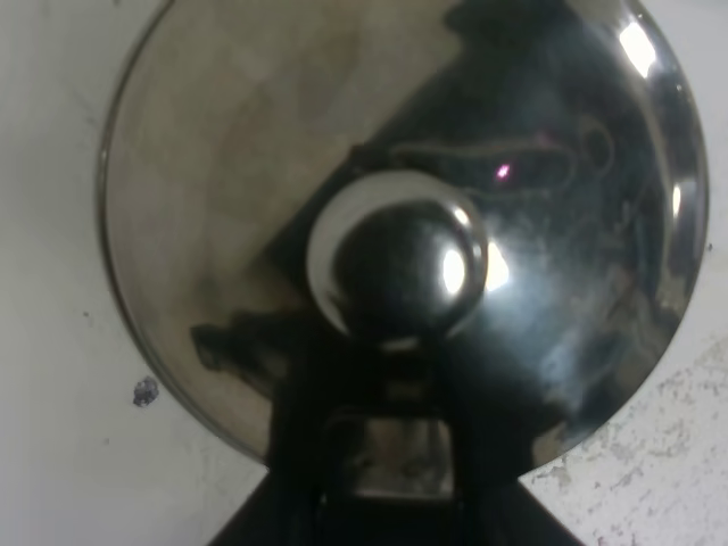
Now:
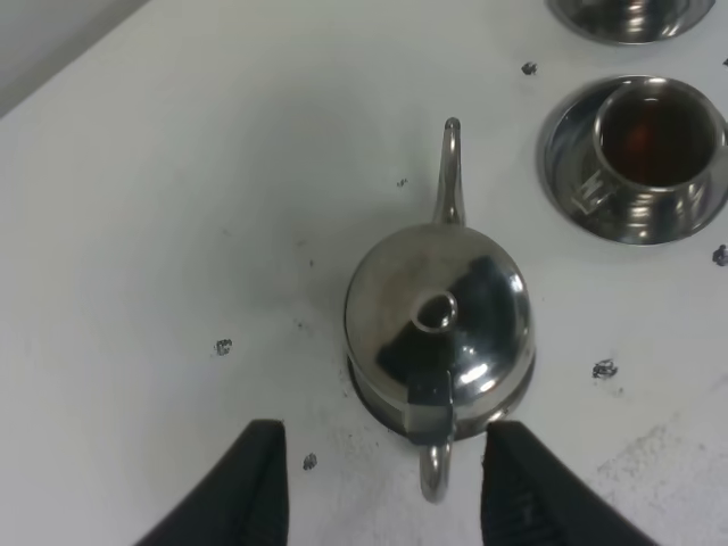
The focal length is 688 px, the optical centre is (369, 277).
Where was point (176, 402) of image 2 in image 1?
out of view
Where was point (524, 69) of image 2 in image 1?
out of view
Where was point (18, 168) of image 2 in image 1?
out of view
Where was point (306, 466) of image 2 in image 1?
[145, 400]
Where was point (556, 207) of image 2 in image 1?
out of view
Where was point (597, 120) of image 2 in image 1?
out of view
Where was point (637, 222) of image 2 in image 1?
out of view
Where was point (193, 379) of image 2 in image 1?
out of view
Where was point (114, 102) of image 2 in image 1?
out of view
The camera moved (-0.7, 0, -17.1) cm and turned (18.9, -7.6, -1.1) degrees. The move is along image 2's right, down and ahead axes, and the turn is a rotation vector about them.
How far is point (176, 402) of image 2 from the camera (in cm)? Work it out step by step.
Match in image 1: out of view, so can't triangulate
Depth by eye ≈ 36.8 cm
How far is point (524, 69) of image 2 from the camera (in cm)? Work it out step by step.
Match in image 1: out of view, so can't triangulate
Depth by eye ≈ 38.6 cm
